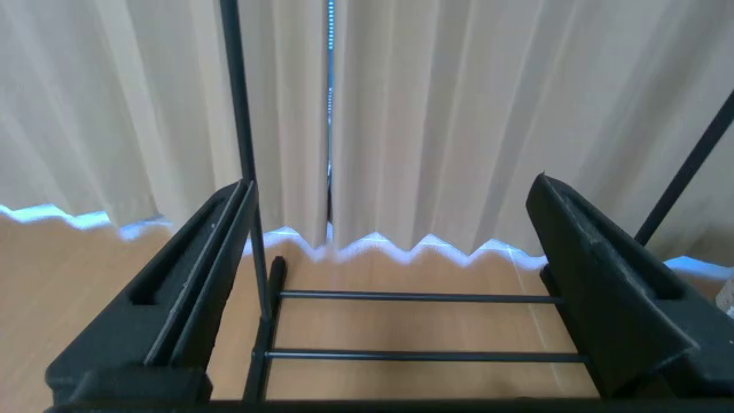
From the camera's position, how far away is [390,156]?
93.6 centimetres

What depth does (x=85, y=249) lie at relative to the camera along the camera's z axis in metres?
1.10

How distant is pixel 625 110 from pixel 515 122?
22.5cm

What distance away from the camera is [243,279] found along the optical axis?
3.373 feet

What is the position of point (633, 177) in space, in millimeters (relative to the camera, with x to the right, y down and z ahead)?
(661, -64, 899)

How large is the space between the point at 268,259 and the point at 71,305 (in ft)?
1.66

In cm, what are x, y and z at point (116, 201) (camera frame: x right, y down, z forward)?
(-72.8, -0.7, 110.7)

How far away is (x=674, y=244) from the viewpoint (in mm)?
1041

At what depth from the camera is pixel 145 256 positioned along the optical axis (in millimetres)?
1091

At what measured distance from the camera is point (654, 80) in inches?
30.17

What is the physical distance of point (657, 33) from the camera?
0.70 meters

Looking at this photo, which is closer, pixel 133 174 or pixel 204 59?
pixel 204 59

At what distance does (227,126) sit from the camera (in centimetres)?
88.2

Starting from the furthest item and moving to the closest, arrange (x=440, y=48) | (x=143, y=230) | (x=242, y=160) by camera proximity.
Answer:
(x=143, y=230)
(x=440, y=48)
(x=242, y=160)

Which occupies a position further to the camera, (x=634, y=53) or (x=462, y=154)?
(x=462, y=154)

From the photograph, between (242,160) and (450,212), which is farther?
(450,212)

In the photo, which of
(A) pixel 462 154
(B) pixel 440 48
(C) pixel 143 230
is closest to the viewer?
(B) pixel 440 48

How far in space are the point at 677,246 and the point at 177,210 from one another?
4.727 ft

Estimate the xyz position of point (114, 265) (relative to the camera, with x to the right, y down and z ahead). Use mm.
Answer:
(-708, 178, 1065)

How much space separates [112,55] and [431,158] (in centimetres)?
79.4

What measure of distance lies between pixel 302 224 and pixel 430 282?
40.1 centimetres

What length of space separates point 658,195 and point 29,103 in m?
1.60

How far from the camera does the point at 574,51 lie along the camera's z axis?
2.512 feet
